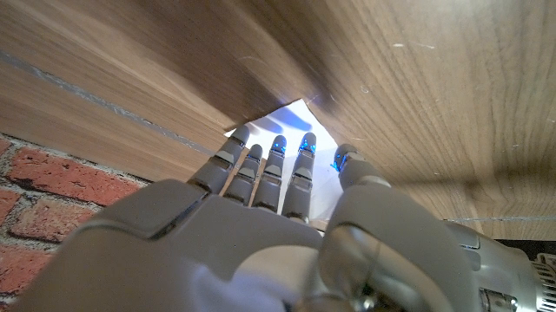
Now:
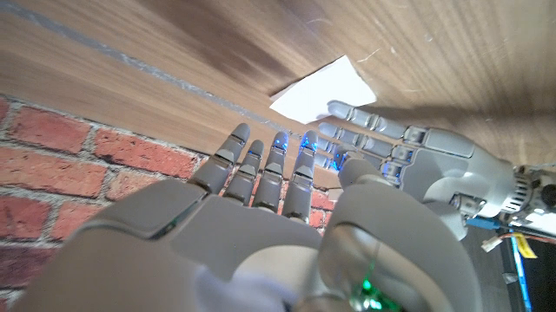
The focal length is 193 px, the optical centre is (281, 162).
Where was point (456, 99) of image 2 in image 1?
[403, 151]
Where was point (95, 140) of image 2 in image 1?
[13, 161]
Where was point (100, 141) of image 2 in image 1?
[20, 162]
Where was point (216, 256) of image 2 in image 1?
on the gripper
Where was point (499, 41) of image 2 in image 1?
[432, 100]
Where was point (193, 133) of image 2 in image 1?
[140, 162]
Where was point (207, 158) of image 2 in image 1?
hidden
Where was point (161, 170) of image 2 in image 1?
[97, 200]
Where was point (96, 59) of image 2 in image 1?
[2, 69]
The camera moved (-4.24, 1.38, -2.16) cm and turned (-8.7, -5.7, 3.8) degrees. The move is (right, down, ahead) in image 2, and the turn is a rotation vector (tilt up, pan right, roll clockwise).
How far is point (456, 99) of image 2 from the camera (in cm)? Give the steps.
Same point in image 1: (403, 151)
Lens distortion: small
With the camera's turn undone = (403, 151) rotated by (8.7, 5.7, -3.8) degrees = (433, 110)
Disparity in x = 433 - 456 = -23 px
Pixels from centre = 433 - 281 = 152 px
Depth = (focal length * move right - pixels from centre * move ahead) / disparity = (193 * (-4.24) - 152 * (-2.16)) / (-23) = (-818.32 - (-328.32)) / (-23) = -490 / (-23) = 21.3 cm
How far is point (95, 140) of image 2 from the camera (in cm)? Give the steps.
Same point in image 1: (13, 161)
Lens distortion: small
With the camera's turn undone = (13, 161) rotated by (8.7, 5.7, -3.8) degrees = (61, 149)
Disparity in x = 61 - 95 = -34 px
Pixels from centre = 61 - 281 = -220 px
Depth = (focal length * move right - pixels from centre * move ahead) / disparity = (193 * (-4.24) - (-220) * (-2.16)) / (-34) = (-818.32 - 475.2) / (-34) = -1293.52 / (-34) = 38.0 cm
